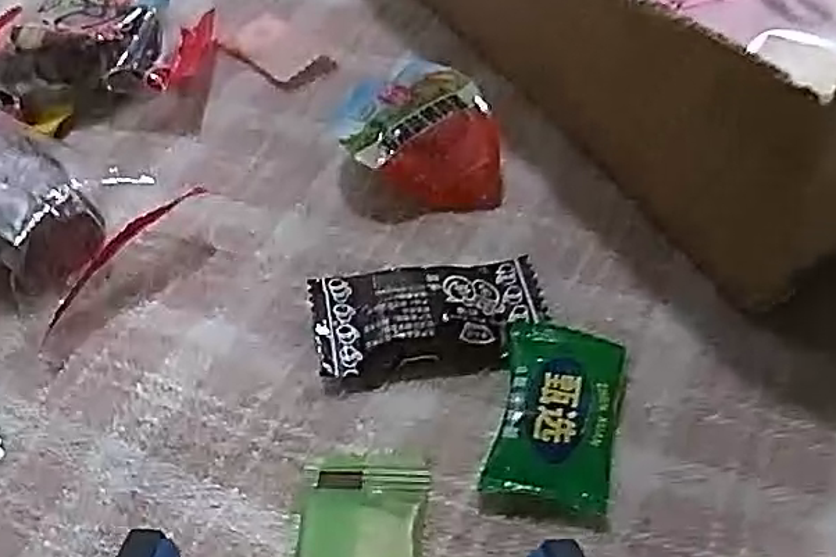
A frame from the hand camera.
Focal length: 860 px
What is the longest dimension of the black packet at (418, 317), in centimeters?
5.1 centimeters
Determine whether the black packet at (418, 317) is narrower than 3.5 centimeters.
yes
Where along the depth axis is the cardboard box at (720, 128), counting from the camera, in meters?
0.157 meters
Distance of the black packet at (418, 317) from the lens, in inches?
7.2 inches
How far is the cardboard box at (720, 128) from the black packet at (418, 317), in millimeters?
75 millimeters
